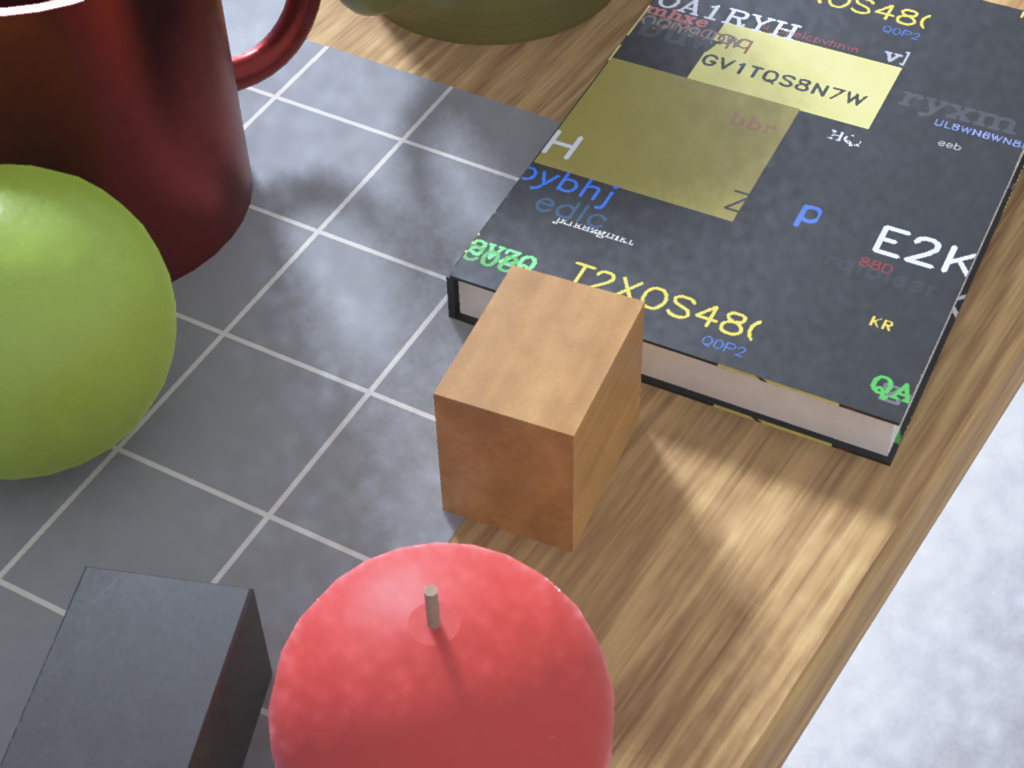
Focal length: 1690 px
- measured depth of the surface at x=341, y=694: 12.0 in
- distance from camera to the block at x=539, y=406: 14.6 in
- proximity winner the surface at x=684, y=454 vs the surface at x=247, y=128: the surface at x=684, y=454
- measured distance the block at x=539, y=406 to the surface at x=575, y=460: 0.6 in
- est. distance the surface at x=248, y=454 to the surface at x=684, y=454: 4.3 in
- the surface at x=935, y=129 camera range: 18.7 in
- distance the surface at x=247, y=128 to the surface at x=341, y=694: 9.7 in
- the surface at x=248, y=454 vs the surface at x=150, y=724 closest: the surface at x=150, y=724
